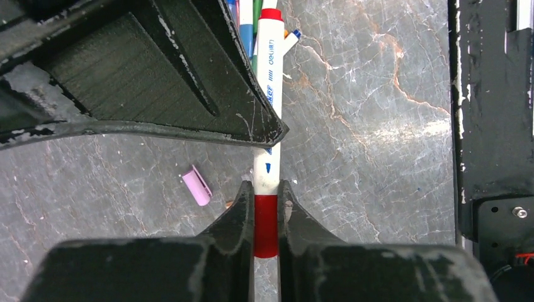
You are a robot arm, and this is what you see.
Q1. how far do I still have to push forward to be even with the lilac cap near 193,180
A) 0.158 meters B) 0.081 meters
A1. B

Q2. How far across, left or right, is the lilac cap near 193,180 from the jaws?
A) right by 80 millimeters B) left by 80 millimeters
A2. B

